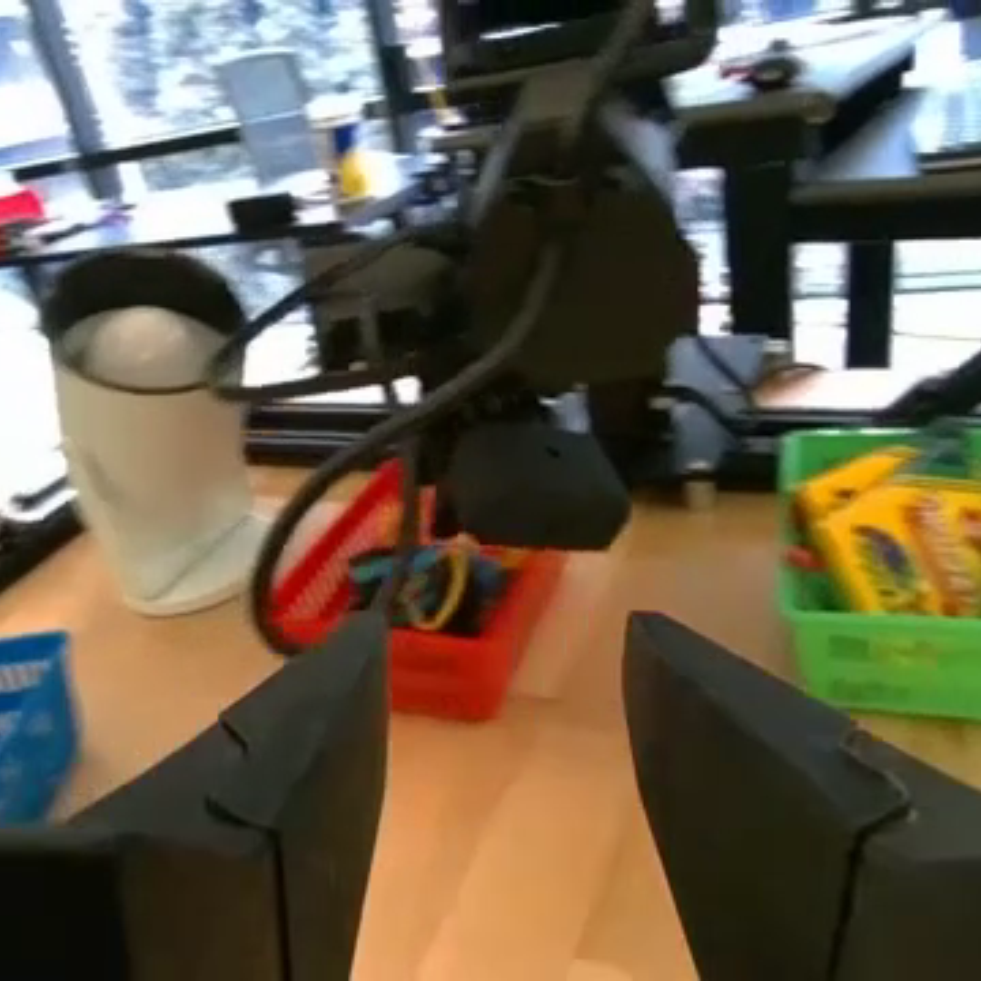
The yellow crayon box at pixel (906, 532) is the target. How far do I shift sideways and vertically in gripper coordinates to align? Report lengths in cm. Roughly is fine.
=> Move 19cm to the right and 8cm down.
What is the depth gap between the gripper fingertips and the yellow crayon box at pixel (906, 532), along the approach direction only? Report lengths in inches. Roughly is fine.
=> 9in ahead.
